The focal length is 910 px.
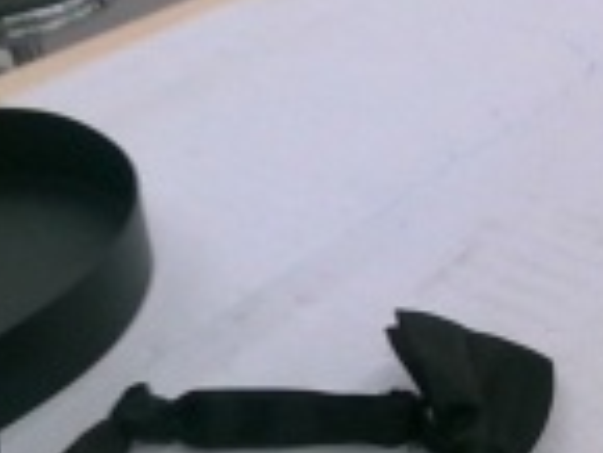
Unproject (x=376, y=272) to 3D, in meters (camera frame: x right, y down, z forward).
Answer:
(0.024, 0.015, 0.297)

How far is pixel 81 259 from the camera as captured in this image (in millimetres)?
314

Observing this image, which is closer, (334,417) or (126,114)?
(334,417)

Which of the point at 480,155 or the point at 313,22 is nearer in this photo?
the point at 480,155

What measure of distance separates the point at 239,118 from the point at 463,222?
12.1cm

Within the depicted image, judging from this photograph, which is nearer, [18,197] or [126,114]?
[18,197]

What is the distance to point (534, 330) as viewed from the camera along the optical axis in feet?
0.875

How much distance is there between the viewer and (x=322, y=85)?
0.412 metres

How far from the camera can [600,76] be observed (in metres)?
0.397

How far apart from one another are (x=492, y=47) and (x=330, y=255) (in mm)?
174

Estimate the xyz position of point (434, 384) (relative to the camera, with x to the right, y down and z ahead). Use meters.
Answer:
(0.033, 0.040, 0.224)

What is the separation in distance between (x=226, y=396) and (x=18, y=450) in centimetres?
6.1

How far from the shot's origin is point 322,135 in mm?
374

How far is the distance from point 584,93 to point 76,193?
21.2 cm

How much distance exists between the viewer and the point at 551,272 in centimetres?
29.0

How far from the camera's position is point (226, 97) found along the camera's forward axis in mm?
409

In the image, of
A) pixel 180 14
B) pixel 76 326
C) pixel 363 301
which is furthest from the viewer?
pixel 180 14

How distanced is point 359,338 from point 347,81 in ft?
0.568

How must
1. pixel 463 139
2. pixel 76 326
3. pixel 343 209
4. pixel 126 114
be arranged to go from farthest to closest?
pixel 126 114 > pixel 463 139 > pixel 343 209 > pixel 76 326

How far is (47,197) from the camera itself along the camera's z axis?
349 millimetres

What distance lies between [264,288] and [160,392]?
5.3 centimetres

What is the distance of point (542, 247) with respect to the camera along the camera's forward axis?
301mm

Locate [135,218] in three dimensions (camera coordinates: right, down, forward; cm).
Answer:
(-5.3, -0.2, 28.6)
